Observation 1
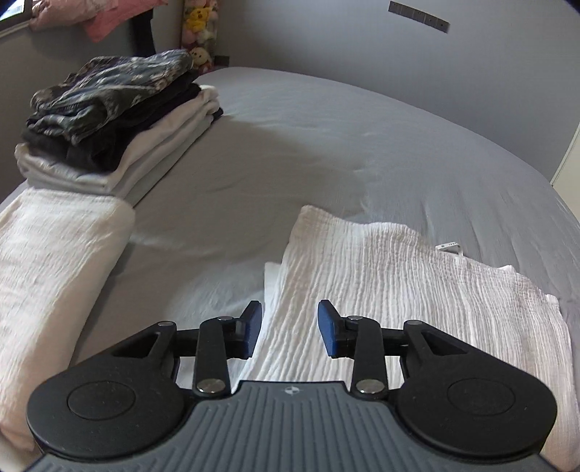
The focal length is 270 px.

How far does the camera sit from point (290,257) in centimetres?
30.0 cm
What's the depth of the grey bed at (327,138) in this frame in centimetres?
53.6 cm
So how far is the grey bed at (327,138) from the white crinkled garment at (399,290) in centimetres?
37.2 cm
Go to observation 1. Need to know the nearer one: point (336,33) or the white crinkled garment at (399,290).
The white crinkled garment at (399,290)
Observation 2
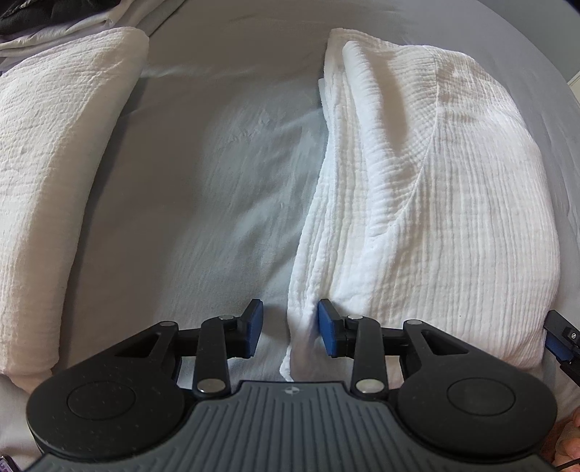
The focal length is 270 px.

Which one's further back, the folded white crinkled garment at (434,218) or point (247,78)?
Point (247,78)
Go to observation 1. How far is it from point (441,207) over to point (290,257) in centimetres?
31.4 cm
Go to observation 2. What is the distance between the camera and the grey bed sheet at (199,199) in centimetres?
16.7 cm
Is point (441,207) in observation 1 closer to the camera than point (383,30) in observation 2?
No
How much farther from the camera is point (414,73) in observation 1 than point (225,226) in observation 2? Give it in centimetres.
130.0 cm
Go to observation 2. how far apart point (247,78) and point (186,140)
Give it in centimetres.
8.1 cm
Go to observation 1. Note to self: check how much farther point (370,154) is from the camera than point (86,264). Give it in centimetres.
32.4 cm
